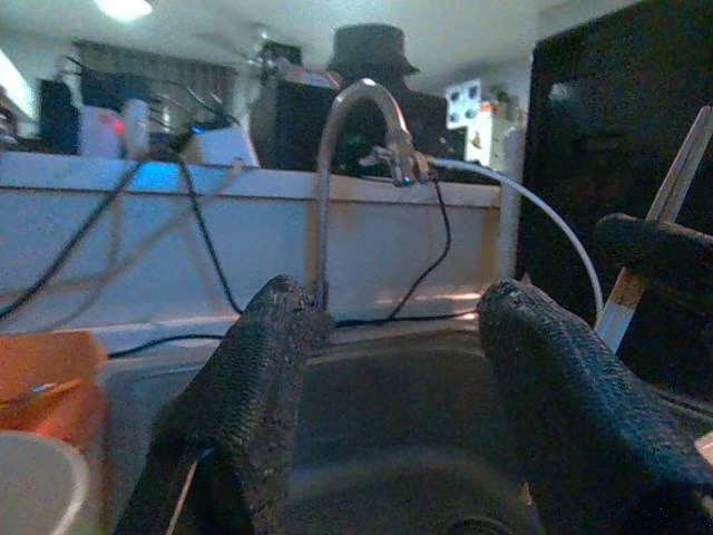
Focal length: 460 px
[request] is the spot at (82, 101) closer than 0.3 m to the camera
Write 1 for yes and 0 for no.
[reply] 0
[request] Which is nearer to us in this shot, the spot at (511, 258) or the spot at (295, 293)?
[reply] the spot at (295, 293)
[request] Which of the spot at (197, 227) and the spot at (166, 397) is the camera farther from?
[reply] the spot at (197, 227)
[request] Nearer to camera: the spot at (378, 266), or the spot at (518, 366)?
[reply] the spot at (518, 366)
